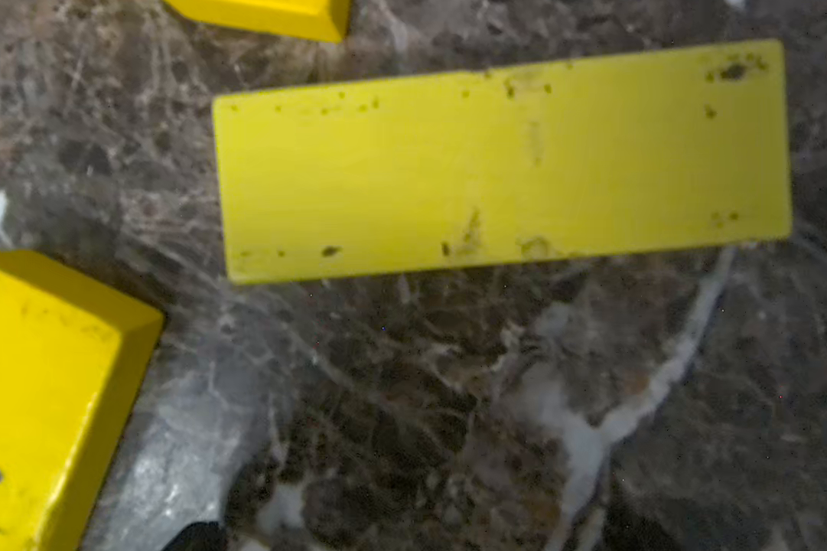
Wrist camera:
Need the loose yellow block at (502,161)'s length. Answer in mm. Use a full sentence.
The longest side of the loose yellow block at (502,161) is approximately 89 mm.
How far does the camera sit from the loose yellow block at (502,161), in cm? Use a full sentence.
Measured from the camera, the loose yellow block at (502,161) is 8.1 cm away.
